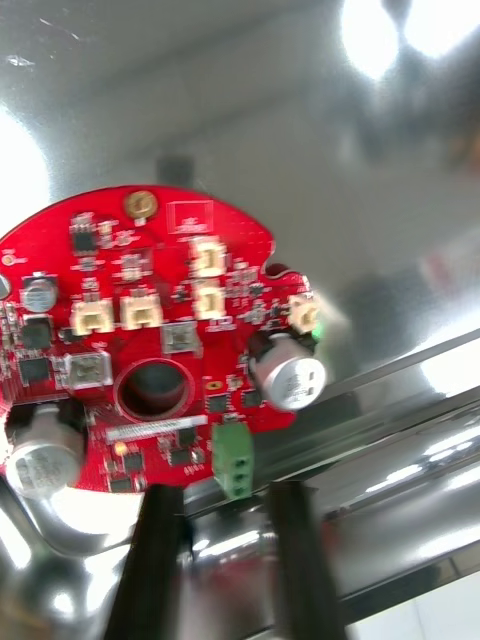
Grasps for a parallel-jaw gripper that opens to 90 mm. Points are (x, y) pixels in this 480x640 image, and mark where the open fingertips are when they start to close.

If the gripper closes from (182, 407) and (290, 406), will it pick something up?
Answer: No

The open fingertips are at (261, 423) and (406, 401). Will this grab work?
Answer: No

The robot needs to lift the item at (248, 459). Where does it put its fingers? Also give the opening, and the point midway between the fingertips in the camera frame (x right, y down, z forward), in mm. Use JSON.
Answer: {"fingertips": [[177, 454], [280, 451]], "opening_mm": 31, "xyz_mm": [0, 42, 116]}

